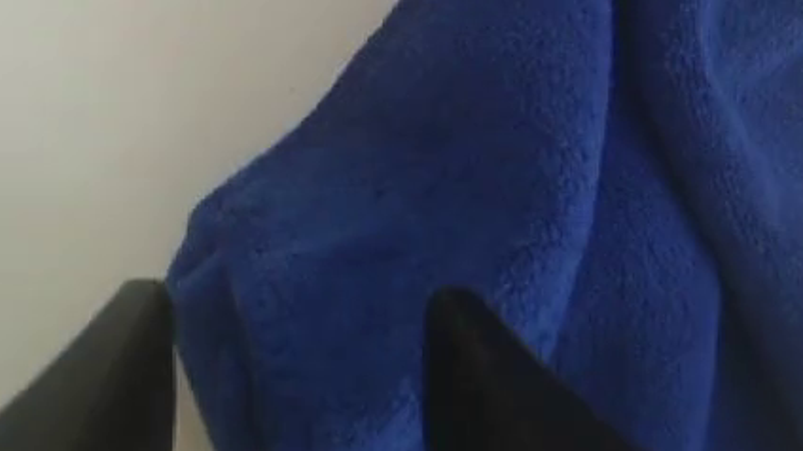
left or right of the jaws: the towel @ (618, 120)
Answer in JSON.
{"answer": "right"}

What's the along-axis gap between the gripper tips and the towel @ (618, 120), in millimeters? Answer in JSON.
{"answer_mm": 57}

